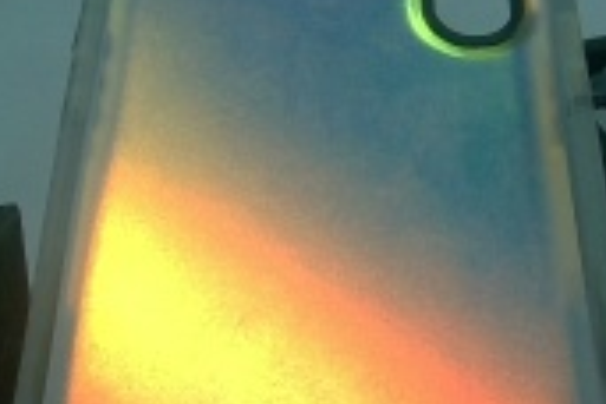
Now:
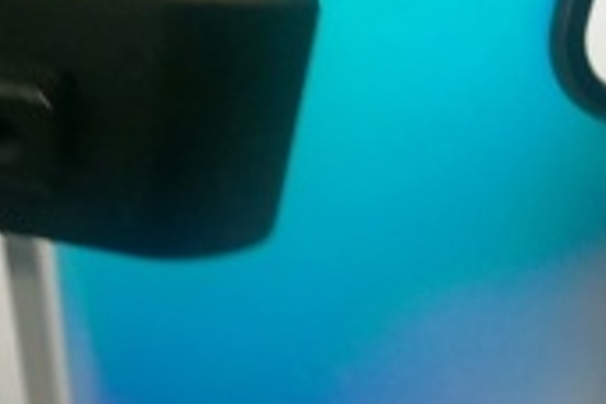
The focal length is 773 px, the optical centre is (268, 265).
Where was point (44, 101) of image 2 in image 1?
moved
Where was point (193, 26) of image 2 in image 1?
moved
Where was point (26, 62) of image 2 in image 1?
out of view
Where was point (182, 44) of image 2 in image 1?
moved
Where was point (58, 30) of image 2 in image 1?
moved
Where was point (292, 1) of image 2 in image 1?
moved
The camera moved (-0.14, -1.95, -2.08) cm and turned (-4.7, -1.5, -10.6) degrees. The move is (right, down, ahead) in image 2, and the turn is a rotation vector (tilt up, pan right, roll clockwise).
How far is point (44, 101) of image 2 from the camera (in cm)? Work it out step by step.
Same point in image 1: it moved, so can't triangulate
Estimated depth ≈ 5.8 cm
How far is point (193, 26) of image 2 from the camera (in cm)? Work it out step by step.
Same point in image 1: it moved, so can't triangulate
Estimated depth ≈ 5.7 cm
